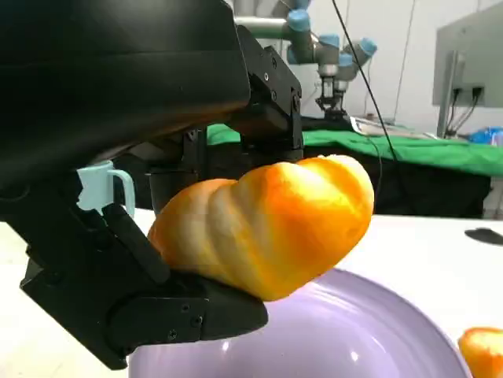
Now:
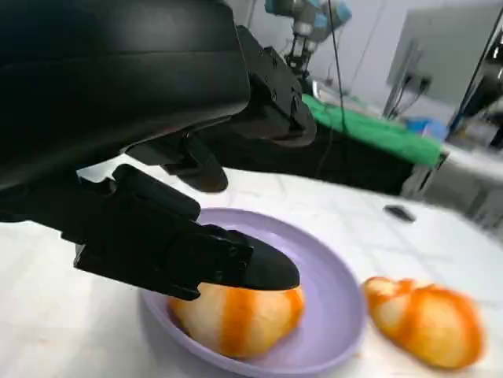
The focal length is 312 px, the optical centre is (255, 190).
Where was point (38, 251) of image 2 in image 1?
[37, 340]
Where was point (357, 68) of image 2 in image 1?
[396, 97]
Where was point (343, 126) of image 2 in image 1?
[393, 152]
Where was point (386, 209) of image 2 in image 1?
[468, 234]
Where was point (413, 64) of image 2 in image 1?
[458, 77]
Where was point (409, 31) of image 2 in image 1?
[443, 46]
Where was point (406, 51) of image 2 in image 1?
[446, 66]
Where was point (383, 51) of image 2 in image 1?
[421, 75]
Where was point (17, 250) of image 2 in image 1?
[15, 341]
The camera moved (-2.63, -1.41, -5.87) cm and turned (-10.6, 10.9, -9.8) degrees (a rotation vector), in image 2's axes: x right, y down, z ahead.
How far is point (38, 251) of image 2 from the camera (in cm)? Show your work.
Match in image 1: (37, 340)
Lens distortion: small
Without the rotation = (37, 340) rotated by (10.6, -10.9, 9.8) degrees = (-69, 246)
Parallax in x = -69 - 38 = -107 px
Pixels from centre = -69 - 255 = -324 px
Depth = (focal length * move right - pixels from centre * move ahead) / parallax = (312 * (-2.63) - (-324) * (-5.87)) / (-107) = (-820.56 - 1901.88) / (-107) = -2722.44 / (-107) = 25.4 cm
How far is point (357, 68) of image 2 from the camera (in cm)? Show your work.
Match in image 1: (396, 97)
Lens distortion: small
Without the rotation = (396, 97) rotated by (10.6, -10.9, 9.8) degrees = (354, 60)
Parallax in y = 60 - 68 = -8 px, too small to triangulate
Depth by eye: about 206.1 cm
